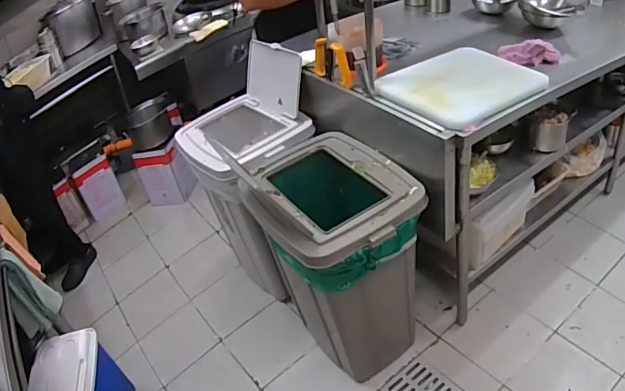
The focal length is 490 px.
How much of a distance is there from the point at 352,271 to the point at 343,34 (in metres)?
0.78

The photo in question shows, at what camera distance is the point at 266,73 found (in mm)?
1965

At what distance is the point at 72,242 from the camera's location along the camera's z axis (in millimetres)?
2922

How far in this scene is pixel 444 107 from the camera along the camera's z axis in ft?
4.13

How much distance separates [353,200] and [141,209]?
2.09 metres

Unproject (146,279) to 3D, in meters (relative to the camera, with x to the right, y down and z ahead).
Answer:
(-0.942, 0.407, 2.606)

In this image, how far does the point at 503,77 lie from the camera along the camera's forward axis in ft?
4.34

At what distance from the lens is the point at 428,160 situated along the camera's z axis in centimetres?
131.0

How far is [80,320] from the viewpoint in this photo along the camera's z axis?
7.504ft

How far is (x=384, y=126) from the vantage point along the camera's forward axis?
1.47m

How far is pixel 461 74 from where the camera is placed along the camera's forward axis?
1359 mm

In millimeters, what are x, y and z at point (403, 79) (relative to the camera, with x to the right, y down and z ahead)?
(256, -352, 1451)

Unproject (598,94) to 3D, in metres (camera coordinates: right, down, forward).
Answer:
(1.373, -0.567, 2.135)

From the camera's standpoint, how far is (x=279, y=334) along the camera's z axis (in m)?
2.00
